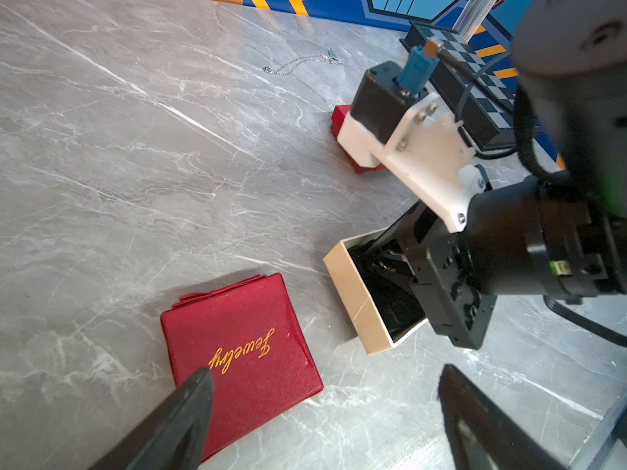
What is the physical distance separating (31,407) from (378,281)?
243 mm

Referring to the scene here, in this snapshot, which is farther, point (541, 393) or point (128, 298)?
point (541, 393)

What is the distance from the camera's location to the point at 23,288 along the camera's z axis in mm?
197

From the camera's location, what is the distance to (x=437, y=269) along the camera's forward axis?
139 millimetres

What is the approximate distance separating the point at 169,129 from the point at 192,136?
0.076 feet

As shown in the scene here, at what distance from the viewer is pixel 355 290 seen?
0.712 ft

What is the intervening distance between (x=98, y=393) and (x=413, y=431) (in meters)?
0.235

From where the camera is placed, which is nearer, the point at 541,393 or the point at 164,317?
the point at 164,317

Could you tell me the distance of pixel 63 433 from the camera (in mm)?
170

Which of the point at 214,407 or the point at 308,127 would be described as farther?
the point at 308,127

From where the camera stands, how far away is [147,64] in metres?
0.328

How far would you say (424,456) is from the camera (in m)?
0.215

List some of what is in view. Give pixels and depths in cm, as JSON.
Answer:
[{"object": "red lid", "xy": [240, 345], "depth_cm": 18.3}, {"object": "open cream box", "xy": [357, 292], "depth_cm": 21.5}]

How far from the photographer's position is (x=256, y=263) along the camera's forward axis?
0.250 m

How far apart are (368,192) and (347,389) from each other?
20.9 centimetres

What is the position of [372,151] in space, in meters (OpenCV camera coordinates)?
(0.035, -0.046, 0.153)

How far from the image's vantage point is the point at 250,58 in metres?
0.390

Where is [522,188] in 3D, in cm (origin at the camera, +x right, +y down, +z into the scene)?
(10.9, -2.3, 13.0)
